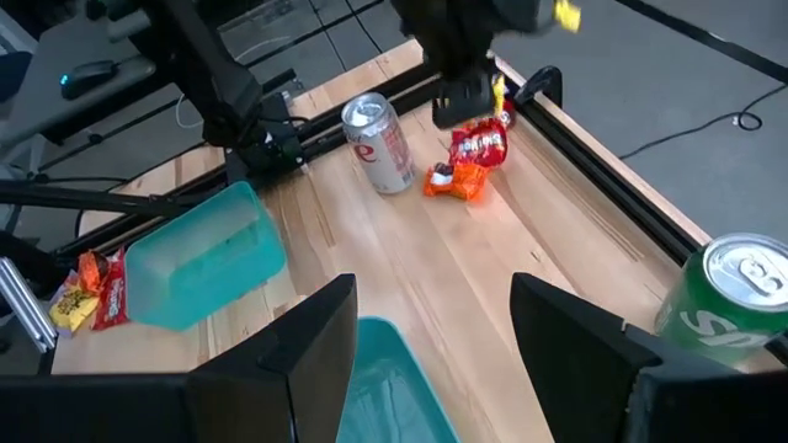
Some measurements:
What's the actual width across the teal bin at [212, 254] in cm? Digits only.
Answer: 19.5
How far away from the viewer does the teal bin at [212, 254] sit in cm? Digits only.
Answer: 56.8
